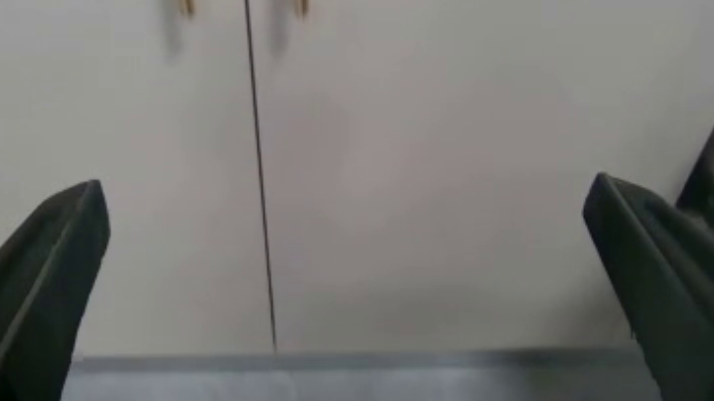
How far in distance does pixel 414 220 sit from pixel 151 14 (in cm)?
31.2

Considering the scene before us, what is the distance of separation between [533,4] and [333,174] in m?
0.217

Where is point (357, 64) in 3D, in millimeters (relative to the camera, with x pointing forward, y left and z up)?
(525, 2, 109)

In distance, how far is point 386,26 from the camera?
0.506 meters

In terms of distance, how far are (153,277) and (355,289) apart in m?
0.216

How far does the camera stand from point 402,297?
0.723m

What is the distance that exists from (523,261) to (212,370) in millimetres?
430

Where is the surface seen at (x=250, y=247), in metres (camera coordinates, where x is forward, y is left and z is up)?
(0.650, 0.109, -0.048)

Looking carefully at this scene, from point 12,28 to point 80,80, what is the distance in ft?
0.198

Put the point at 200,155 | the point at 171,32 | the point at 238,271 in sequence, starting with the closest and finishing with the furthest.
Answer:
the point at 171,32
the point at 200,155
the point at 238,271

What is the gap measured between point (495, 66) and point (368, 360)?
0.472 m

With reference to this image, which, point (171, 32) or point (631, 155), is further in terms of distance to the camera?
point (631, 155)

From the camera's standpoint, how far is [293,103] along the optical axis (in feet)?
1.781

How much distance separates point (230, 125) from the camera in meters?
0.551

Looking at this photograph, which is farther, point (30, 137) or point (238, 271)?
point (238, 271)

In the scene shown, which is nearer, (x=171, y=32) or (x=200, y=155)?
(x=171, y=32)

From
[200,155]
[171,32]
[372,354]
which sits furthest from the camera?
[372,354]

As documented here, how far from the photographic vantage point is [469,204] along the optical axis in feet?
2.101

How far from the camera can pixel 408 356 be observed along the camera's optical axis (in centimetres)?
86.7

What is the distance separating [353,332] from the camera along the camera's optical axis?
759 mm

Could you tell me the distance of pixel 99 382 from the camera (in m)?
0.826

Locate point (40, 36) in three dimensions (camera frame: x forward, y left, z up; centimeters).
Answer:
(47.8, 24.0, 12.5)

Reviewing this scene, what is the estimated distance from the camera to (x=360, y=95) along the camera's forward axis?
54.6 centimetres
